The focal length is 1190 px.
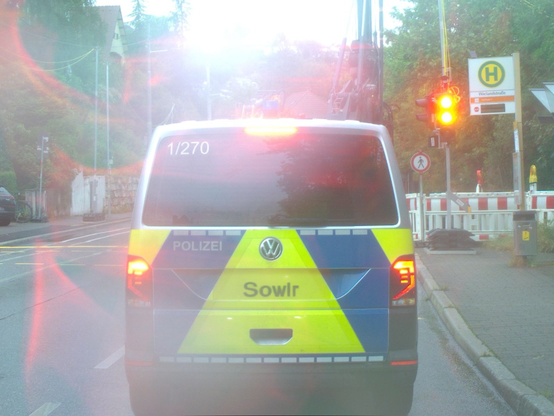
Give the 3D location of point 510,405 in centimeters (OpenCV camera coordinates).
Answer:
(165, 138, 840)

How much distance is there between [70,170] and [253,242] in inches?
1464

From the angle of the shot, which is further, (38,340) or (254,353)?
(38,340)

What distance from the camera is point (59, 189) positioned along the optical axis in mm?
42864

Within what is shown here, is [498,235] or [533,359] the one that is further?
[498,235]

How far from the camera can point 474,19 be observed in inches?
1348

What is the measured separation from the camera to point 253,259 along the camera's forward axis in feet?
23.0

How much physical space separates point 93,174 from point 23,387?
131ft

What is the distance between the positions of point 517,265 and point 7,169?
1064 inches

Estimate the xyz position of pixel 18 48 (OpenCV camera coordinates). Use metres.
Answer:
(-10.46, -6.40, 48.02)

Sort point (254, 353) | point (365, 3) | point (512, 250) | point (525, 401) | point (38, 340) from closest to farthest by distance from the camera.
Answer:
point (254, 353) < point (525, 401) < point (38, 340) < point (512, 250) < point (365, 3)

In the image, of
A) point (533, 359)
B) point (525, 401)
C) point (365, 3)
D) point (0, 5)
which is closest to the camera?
point (525, 401)

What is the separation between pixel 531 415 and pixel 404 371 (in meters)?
1.13

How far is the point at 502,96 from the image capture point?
19078 millimetres

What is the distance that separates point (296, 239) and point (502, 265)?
43.0 ft

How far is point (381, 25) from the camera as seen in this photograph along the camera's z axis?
190 feet

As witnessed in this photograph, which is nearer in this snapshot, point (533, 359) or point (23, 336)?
point (533, 359)

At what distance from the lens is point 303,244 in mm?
6987

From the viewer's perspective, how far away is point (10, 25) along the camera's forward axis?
48721 mm

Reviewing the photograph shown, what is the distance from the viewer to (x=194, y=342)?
7.01m

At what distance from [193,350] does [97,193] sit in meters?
42.5

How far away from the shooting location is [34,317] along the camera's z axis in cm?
1371

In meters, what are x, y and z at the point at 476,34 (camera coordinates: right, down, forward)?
(5.64, -4.86, 33.49)
